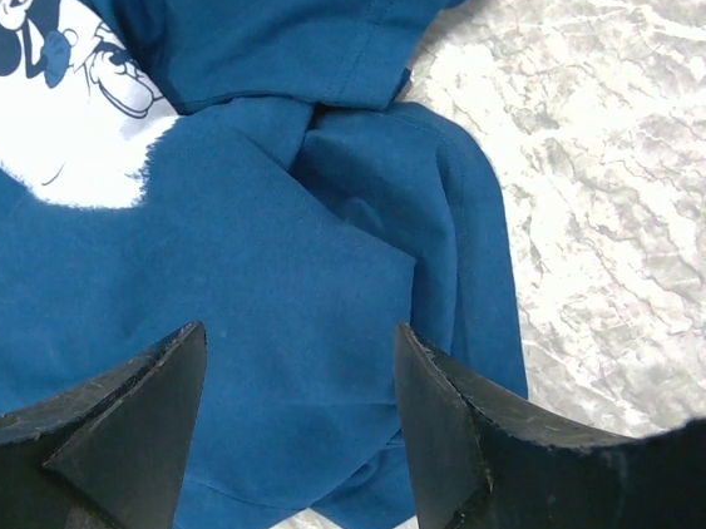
How far are the tips of the gripper jaws from the blue t-shirt at (x=83, y=219) (centimeters)? Return JSON. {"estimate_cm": 12.1}
